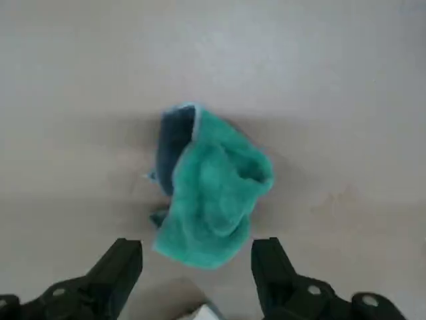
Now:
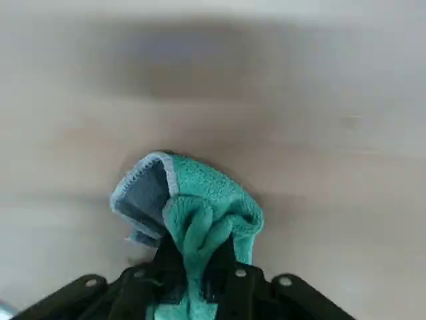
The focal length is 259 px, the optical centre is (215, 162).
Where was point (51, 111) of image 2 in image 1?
[336, 186]
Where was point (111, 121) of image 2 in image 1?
[369, 191]
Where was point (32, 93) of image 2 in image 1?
[329, 177]
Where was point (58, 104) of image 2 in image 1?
[341, 183]
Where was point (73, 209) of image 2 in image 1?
[324, 250]
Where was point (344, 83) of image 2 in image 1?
out of view
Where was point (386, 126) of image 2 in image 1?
out of view
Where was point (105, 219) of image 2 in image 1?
[343, 256]
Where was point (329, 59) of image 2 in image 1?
out of view
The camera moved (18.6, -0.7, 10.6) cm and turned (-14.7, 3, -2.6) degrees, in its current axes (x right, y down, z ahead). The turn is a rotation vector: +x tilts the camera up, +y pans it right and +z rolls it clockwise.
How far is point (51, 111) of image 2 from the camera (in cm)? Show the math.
In image 1: (336, 186)
Lens distortion: small
Without the rotation = (336, 186) rotated by (14.7, -3, 2.6) degrees = (321, 124)
Disparity in x = 321 - 51 = 270 px
Pixels from centre = 321 - 215 = 106 px
Depth = (focal length · move right - pixels from centre · move ahead) / disparity = (259 · 18.6 - 106 · 10.6) / 270 = (4817.4 - 1123.6) / 270 = 3693.8 / 270 = 13.7 cm
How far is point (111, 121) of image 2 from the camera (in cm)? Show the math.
In image 1: (369, 191)
Lens distortion: small
Without the rotation = (369, 191) rotated by (14.7, -3, 2.6) degrees = (351, 131)
Disparity in x = 351 - 111 = 240 px
Pixels from centre = 351 - 215 = 136 px
Depth = (focal length · move right - pixels from centre · move ahead) / disparity = (259 · 18.6 - 136 · 10.6) / 240 = (4817.4 - 1441.6) / 240 = 3375.8 / 240 = 14.1 cm
